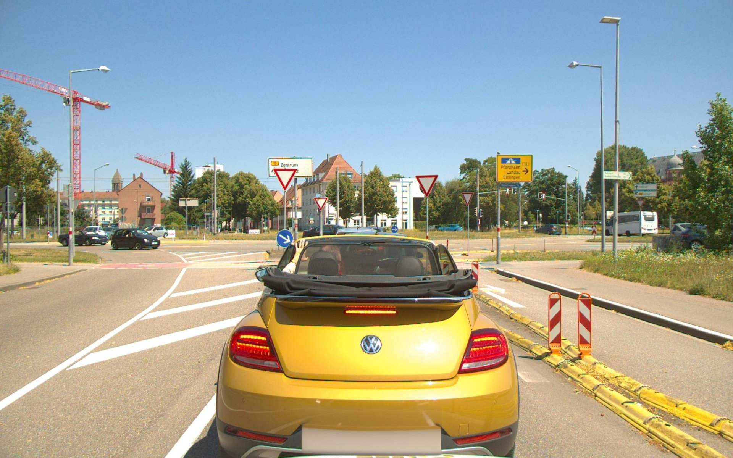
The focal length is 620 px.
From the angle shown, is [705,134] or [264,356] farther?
[705,134]

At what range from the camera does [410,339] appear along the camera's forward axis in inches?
131

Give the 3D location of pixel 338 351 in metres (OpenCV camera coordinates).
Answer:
(-0.18, 0.63, 3.23)

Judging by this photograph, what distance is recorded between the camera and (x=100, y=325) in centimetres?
1003

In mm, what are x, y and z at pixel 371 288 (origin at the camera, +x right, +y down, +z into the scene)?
(-4, 363, 3701)

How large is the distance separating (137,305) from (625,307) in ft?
31.8

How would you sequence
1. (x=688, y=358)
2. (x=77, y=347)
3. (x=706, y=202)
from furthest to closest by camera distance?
(x=706, y=202) > (x=77, y=347) > (x=688, y=358)

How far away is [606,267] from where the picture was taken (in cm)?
1881

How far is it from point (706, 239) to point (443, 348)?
23762 millimetres

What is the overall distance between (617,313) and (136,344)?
8320mm

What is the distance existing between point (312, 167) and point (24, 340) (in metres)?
17.4

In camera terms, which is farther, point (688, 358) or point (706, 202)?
point (706, 202)

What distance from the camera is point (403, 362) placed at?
127 inches

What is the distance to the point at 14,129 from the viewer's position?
3477cm

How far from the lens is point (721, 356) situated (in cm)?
760

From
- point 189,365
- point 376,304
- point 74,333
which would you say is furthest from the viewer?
point 74,333

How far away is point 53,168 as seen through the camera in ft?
115

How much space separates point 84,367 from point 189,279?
39.4 feet

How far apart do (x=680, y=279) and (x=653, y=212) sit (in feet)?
210

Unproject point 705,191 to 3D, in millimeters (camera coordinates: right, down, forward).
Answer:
(12904, -1243, 23872)

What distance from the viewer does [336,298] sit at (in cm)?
350

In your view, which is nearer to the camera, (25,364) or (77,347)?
(25,364)

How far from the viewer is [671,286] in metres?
14.4
